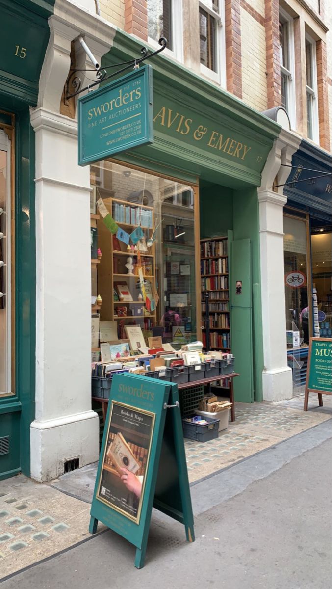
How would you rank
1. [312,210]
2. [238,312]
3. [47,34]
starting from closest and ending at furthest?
[47,34]
[238,312]
[312,210]

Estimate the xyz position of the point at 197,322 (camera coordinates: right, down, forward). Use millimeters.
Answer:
(521, 461, 7262)

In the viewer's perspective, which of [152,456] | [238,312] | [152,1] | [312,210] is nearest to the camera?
[152,456]

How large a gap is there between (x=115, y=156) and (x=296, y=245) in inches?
207

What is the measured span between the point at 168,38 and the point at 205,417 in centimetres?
568

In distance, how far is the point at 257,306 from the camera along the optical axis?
8.21 meters

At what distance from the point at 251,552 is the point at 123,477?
1.05m

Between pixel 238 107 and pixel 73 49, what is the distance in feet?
9.91

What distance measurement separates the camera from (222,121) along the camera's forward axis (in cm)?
688

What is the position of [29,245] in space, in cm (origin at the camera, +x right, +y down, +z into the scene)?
(-146, -53, 475)

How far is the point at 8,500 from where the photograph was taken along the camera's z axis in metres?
4.07

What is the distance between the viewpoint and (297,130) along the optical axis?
31.6 feet

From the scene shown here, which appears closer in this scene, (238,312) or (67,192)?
(67,192)

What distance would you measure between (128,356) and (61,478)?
1.88 metres

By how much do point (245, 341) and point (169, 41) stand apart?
512cm

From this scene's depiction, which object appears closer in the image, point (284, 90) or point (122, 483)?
point (122, 483)

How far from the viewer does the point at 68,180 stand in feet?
16.0

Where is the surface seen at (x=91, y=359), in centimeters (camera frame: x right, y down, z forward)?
(-93, 82, 558)

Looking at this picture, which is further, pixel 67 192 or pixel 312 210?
pixel 312 210

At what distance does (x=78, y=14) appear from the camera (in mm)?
4508

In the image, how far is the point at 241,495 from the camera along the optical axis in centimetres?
415

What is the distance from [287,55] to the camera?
9.63 meters

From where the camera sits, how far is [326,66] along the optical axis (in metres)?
10.5
